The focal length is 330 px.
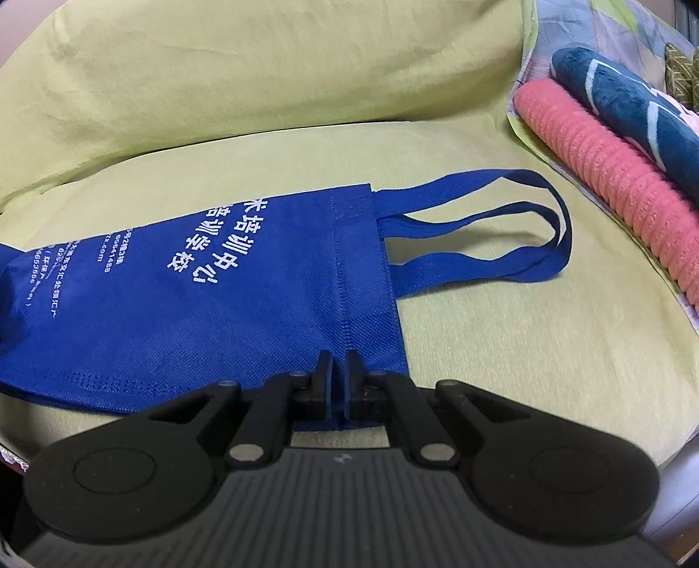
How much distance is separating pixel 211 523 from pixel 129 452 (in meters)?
0.027

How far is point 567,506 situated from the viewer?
39 millimetres

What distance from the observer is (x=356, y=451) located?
61 mm

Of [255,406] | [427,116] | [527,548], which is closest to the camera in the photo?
[527,548]

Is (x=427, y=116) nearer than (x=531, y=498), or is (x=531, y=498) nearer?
(x=531, y=498)

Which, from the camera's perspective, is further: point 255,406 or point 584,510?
point 255,406

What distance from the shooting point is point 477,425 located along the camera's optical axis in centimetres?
6.8

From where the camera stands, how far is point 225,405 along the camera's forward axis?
3.06 inches

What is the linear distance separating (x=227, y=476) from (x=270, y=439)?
0.047ft

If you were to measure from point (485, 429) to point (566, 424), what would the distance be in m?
0.021

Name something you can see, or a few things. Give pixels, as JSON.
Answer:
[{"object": "back cushion", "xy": [262, 66]}, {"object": "dark teal blanket", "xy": [634, 101]}, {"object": "blue shopping bag", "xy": [210, 289]}, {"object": "yellow-green sofa seat", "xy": [524, 350]}, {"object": "pink ribbed roll", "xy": [612, 188]}]

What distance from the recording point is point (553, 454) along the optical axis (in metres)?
0.053

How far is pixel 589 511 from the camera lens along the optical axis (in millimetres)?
35

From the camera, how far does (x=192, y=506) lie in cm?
4.2

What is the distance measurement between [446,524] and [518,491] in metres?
0.015

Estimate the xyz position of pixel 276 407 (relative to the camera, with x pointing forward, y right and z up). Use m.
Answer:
(0.080, -0.019, -0.029)

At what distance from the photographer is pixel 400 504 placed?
46 mm

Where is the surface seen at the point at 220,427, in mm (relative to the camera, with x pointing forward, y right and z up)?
(72, -33, -33)
